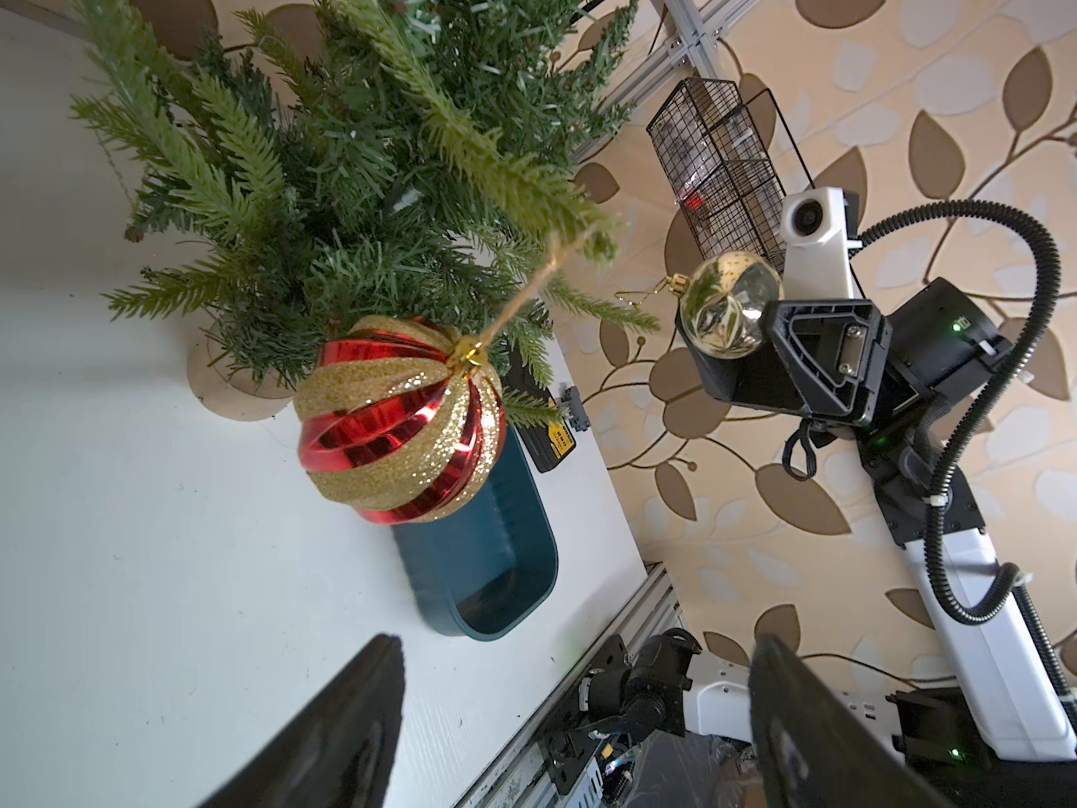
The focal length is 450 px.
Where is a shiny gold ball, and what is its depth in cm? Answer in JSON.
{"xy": [734, 284], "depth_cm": 25.5}
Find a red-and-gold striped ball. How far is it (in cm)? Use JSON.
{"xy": [398, 411], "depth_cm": 15.1}
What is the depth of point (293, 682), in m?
0.344
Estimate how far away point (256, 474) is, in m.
0.374
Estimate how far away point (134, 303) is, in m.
0.184
